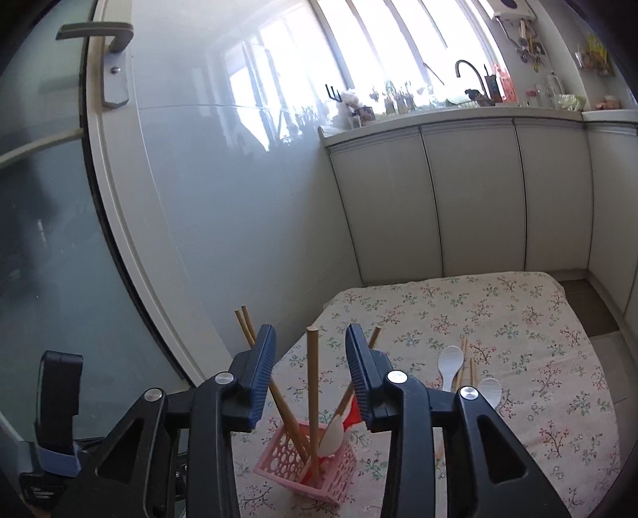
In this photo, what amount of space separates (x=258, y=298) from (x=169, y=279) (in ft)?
1.080

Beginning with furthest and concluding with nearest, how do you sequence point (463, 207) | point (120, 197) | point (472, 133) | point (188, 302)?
point (463, 207) > point (472, 133) > point (188, 302) > point (120, 197)

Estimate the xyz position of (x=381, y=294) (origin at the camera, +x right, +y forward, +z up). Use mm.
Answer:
(173, 585, -63)

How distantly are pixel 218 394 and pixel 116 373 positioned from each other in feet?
0.860

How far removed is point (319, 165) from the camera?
904 mm

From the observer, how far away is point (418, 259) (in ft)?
3.283

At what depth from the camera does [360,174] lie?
95.4 cm

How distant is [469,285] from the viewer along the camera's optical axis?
18.98 inches

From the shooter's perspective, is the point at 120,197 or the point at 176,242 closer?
the point at 120,197

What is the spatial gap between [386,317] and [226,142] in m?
0.554

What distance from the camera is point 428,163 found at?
2.636 feet

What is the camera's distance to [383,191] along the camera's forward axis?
3.090 feet

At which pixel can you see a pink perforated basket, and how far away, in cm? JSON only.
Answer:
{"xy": [315, 466], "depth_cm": 17.3}

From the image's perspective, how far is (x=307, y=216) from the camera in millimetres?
806

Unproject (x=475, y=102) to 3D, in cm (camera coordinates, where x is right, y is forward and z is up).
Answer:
(85.0, 82.4, 86.4)

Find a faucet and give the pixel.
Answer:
(479, 76)

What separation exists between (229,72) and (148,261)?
60.0cm

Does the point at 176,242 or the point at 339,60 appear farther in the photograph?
the point at 339,60

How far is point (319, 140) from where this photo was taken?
91.6 cm
